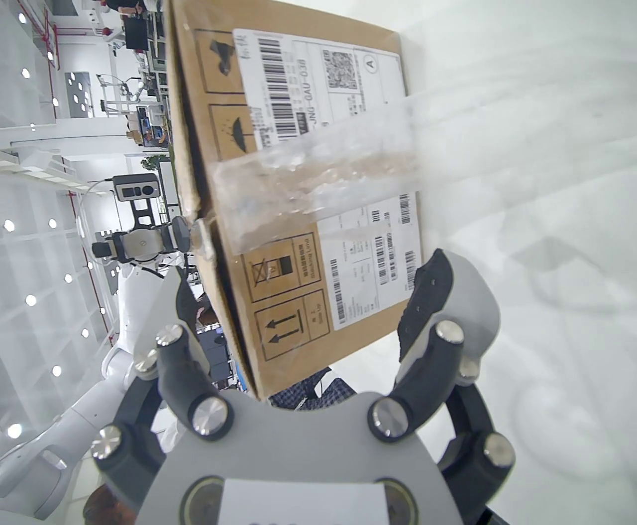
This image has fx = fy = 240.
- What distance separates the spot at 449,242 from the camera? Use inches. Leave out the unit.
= 7.1
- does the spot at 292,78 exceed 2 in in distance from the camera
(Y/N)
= Y
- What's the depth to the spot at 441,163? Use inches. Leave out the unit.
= 6.8
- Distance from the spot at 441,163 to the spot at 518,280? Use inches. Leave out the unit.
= 3.8
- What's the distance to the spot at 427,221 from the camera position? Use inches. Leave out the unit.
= 7.7
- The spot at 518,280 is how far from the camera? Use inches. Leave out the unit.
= 5.7
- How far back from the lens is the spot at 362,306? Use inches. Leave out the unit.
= 6.7
